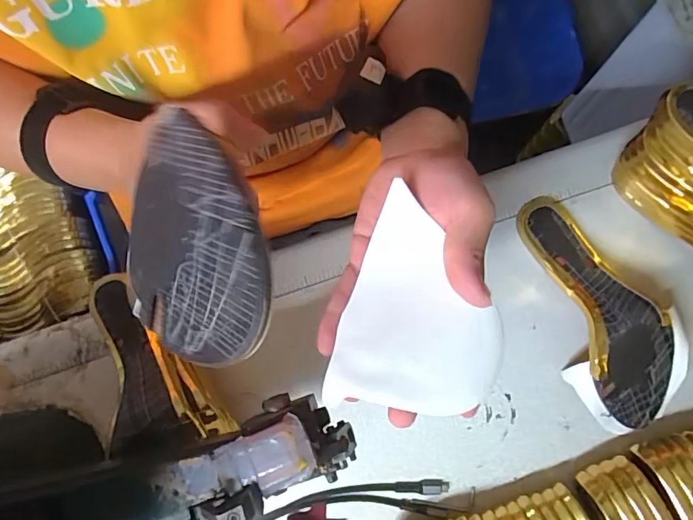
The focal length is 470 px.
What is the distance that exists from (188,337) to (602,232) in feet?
1.483

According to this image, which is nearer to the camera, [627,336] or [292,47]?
[292,47]

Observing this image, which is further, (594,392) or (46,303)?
(46,303)

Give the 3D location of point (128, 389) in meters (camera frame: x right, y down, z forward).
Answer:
(-0.182, 0.108, 0.389)

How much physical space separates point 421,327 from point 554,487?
25.9cm

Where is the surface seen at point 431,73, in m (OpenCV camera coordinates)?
(0.062, -0.137, 0.341)

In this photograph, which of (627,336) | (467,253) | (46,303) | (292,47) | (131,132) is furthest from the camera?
(46,303)

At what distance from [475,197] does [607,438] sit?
1.072ft

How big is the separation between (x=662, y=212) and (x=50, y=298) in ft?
2.876

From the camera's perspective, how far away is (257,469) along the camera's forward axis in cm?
28.3

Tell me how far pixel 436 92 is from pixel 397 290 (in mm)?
152

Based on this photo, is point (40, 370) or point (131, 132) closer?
point (131, 132)

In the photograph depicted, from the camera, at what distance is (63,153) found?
320 mm

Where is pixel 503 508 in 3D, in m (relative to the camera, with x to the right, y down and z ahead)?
(0.141, 0.222, 0.416)

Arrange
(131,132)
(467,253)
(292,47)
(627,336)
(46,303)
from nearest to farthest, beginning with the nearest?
(467,253), (131,132), (292,47), (627,336), (46,303)

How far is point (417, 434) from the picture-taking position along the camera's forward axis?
45.7 cm

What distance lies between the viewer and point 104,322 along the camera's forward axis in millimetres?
428

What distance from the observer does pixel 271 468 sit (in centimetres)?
28.3

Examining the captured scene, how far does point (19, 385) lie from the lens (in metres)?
0.481

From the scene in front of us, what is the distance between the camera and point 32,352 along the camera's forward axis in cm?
48.6

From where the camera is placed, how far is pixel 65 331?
48.7 centimetres

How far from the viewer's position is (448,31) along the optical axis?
1.195 ft

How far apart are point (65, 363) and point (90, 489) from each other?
0.741 ft
